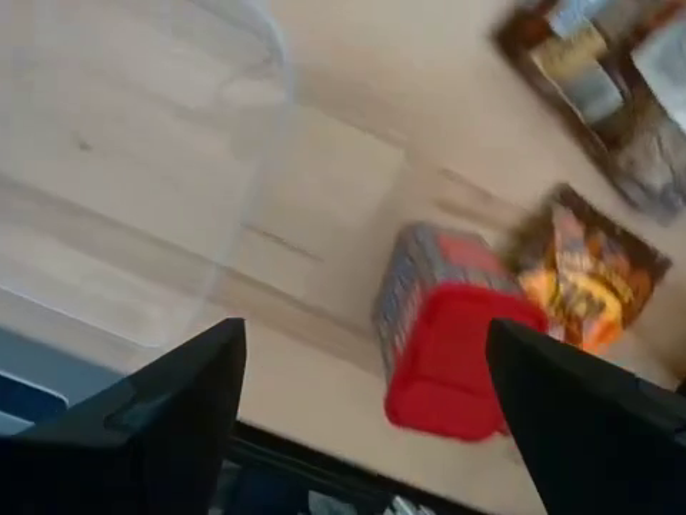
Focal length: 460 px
Tell me which of the red box at (445,351) and the surface at (246,32) sits nearer to the lens.
the red box at (445,351)
what is distance of the surface at (430,47) to the camera
21.2 cm
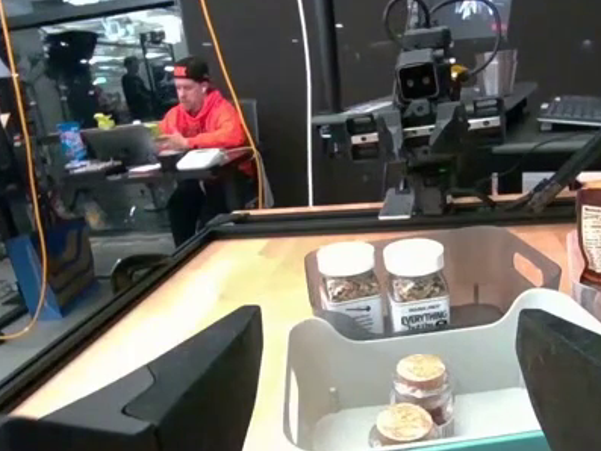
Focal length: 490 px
Tell me which of the surface at (129,205) and the surface at (24,300) sits nearer to the lens.
the surface at (24,300)
what is distance of the seated person at (200,118) to the camera
277.5 cm
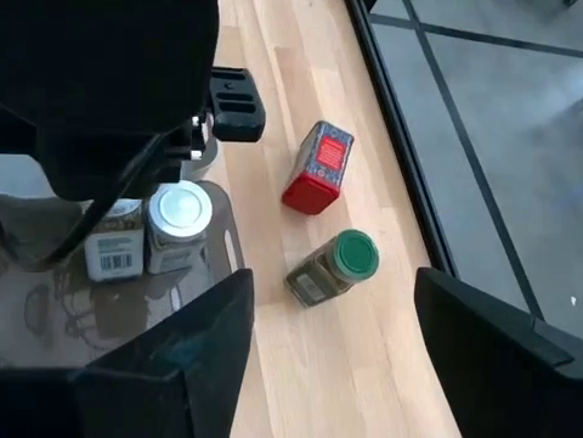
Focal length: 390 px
Tell me which of the surface at (389,158) and the red box at (317,164) sits nearer to the lens.
the red box at (317,164)
what is distance of the green-capped jar at (328,270) to the camera
34.3 cm
